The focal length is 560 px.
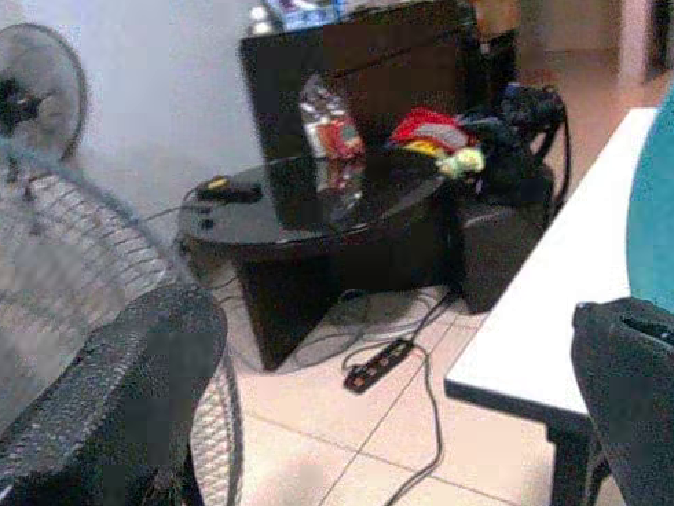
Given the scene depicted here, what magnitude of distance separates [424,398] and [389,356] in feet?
0.538

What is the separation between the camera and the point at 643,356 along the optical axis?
7.7cm

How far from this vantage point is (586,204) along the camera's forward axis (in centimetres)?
55.2

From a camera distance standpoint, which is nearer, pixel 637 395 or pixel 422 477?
pixel 637 395

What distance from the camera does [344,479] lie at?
1.012m

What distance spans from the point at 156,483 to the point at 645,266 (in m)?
0.177

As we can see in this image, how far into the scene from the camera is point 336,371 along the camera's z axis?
1280 millimetres

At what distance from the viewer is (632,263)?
0.626ft

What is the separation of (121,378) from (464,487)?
1010 mm

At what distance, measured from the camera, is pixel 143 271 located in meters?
0.338

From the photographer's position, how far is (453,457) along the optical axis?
3.350 feet

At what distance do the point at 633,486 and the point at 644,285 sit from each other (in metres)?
0.126

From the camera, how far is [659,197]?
192mm

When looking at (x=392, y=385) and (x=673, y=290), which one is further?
(x=392, y=385)

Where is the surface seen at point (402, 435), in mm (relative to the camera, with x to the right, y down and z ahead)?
(126, 355, 1078)

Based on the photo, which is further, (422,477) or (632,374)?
(422,477)

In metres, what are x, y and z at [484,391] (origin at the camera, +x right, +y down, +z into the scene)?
(0.093, 0.087, 0.348)

